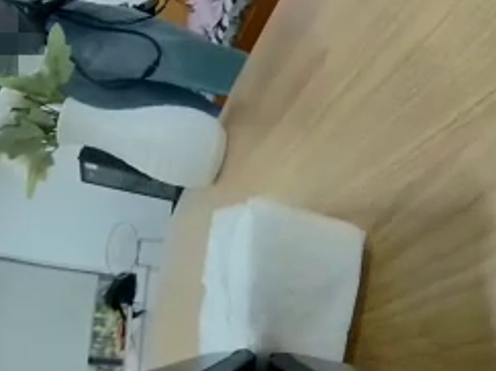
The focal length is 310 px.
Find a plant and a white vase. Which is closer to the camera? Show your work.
Plant: at (9, 113), depth ≈ 28.9 cm
White vase: at (172, 145), depth ≈ 35.1 cm
Comparison: 28.9 < 35.1
Answer: plant
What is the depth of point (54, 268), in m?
2.732
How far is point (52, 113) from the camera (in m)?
0.322
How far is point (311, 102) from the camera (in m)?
0.205
